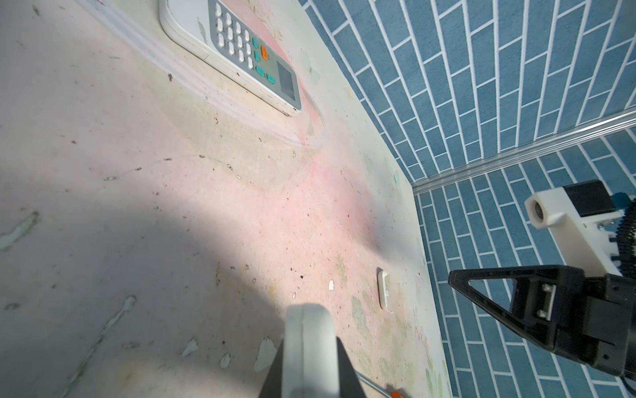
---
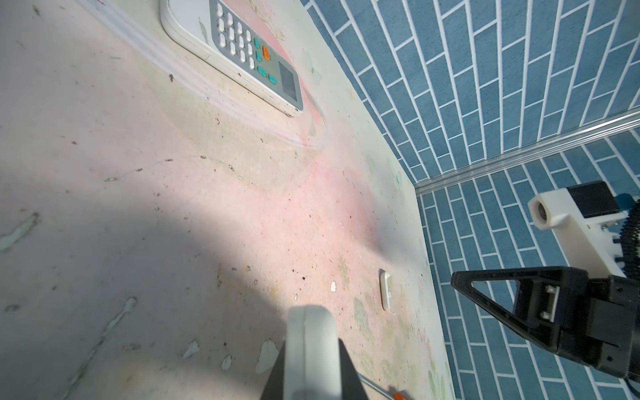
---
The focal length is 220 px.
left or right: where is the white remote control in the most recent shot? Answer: left
